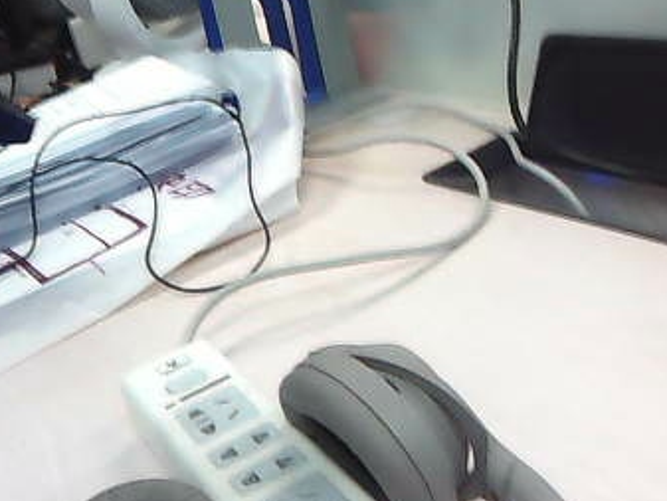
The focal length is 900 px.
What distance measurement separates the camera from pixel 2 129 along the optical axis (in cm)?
37.0

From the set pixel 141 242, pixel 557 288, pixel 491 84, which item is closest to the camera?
pixel 557 288

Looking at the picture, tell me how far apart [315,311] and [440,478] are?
9.34 inches

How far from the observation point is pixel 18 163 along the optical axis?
73.3 centimetres

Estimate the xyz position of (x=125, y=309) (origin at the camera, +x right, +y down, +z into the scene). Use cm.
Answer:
(-14.8, 4.3, 63.3)

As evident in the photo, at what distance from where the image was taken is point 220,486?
0.392 m

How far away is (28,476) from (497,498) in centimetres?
26.2

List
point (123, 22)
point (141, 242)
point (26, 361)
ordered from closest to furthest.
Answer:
point (26, 361) < point (141, 242) < point (123, 22)

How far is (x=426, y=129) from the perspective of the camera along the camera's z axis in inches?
32.72

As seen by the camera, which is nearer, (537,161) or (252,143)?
(537,161)

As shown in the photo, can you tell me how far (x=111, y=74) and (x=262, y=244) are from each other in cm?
35.6

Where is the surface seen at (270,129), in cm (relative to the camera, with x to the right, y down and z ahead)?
(-5.4, -10.3, 76.4)

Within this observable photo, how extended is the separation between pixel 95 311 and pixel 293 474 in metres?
0.292

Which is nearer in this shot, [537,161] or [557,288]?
[557,288]

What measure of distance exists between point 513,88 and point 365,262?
228 millimetres

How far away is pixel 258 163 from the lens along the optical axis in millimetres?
726

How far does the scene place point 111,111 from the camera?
81.0cm

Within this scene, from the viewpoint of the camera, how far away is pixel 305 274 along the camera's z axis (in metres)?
0.629

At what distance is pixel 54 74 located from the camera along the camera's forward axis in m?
1.276

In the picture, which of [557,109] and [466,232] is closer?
[466,232]

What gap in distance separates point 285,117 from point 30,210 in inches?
8.92

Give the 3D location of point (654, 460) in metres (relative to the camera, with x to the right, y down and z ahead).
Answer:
(0.136, 0.089, 0.411)

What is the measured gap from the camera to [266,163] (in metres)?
0.717
